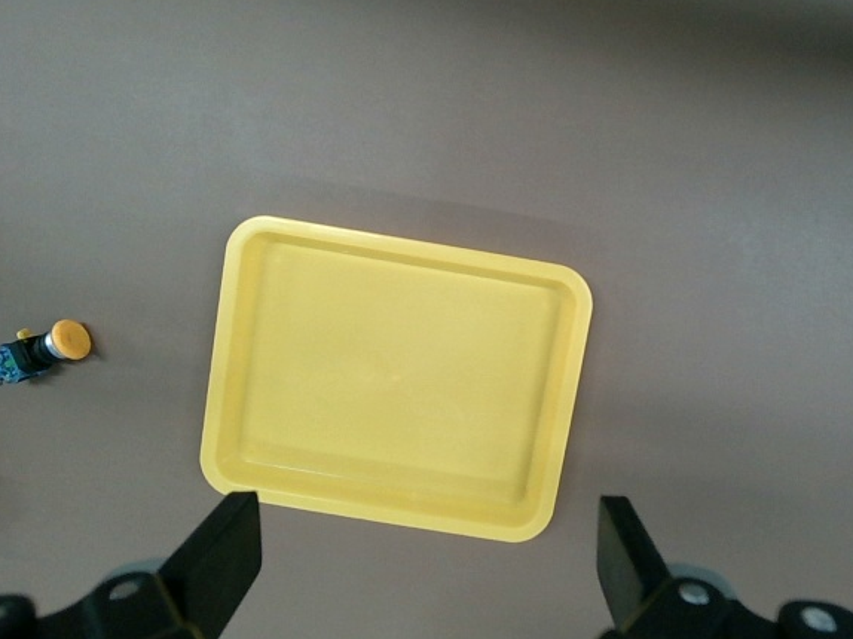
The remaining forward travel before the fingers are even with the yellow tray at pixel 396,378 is 0.383 metres.
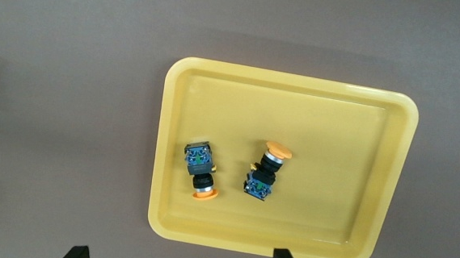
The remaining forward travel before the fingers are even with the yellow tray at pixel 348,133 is 0.279 metres.
